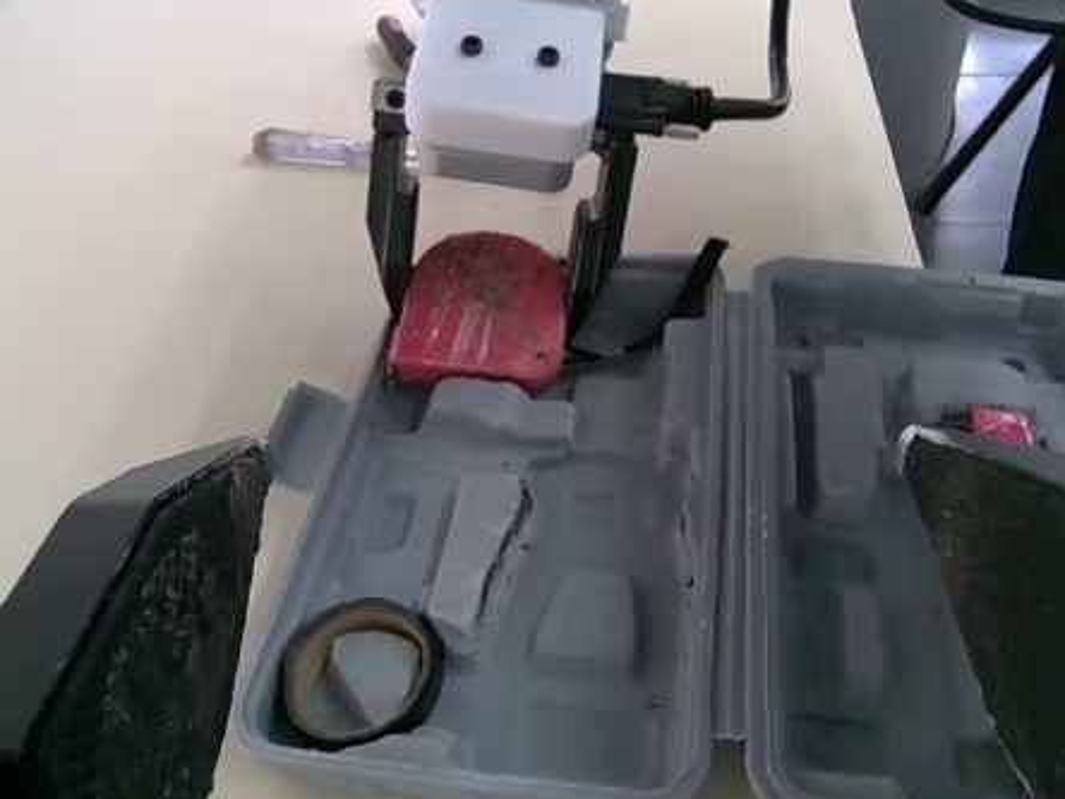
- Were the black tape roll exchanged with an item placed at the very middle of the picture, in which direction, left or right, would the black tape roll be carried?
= right
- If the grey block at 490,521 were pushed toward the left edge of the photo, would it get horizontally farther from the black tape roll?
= no
